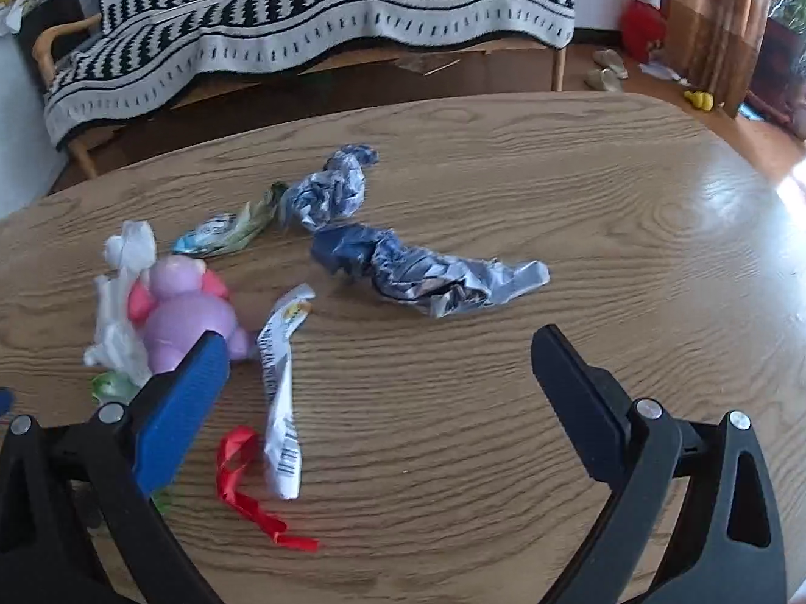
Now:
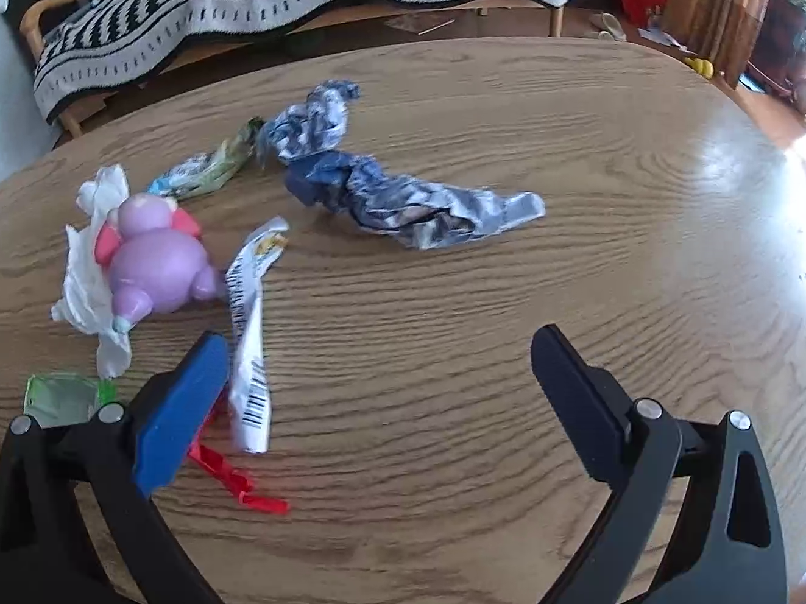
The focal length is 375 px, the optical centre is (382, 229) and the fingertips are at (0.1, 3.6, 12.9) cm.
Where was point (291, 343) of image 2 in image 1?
[319, 401]
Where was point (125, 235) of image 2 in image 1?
[159, 297]
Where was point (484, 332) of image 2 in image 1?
[494, 391]
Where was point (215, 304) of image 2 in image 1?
[245, 363]
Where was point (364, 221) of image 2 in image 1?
[385, 292]
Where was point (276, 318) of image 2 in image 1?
[304, 378]
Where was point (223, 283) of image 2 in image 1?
[255, 345]
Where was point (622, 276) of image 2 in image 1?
[621, 335]
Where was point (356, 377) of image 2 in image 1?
[379, 431]
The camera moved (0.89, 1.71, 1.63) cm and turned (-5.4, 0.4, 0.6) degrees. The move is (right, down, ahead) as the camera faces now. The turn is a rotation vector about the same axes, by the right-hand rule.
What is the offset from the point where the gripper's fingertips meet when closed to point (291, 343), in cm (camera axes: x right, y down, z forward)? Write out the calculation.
In image 1: (319, 401)
Lens distortion: small
With the camera's turn undone = (319, 401) rotated by (5.4, -0.4, -0.6) degrees = (320, 361)
Parallax in x = 320 - 291 = 29 px
Pixels from centre = 320 - 382 = -62 px
Depth = (focal length * move right - pixels from centre * move ahead) / parallax = (375 * 0.89 - (-62) * 1.63) / 29 = (333.75 - (-101.06)) / 29 = 434.81 / 29 = 15.0 cm
Right of the camera ~ -3.8 cm
Down from the camera ~ 4.8 cm
From the fingertips = (right, down, depth) - fingertips = (-3.8, 4.8, 15.0) - (0.1, 3.6, 12.9) = (-3.9, 1.2, 2.1) cm
Between the fingers? no
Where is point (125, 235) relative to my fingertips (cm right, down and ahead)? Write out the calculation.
In image 1: (159, 297)
Lens distortion: too large to triangulate
Depth ~ 15.5 cm
Right of the camera ~ -12.8 cm
Down from the camera ~ 0.3 cm
From the fingertips = (right, down, depth) - fingertips = (-12.8, 0.3, 15.5) - (0.1, 3.6, 12.9) = (-12.9, -3.3, 2.6) cm
Between the fingers? no
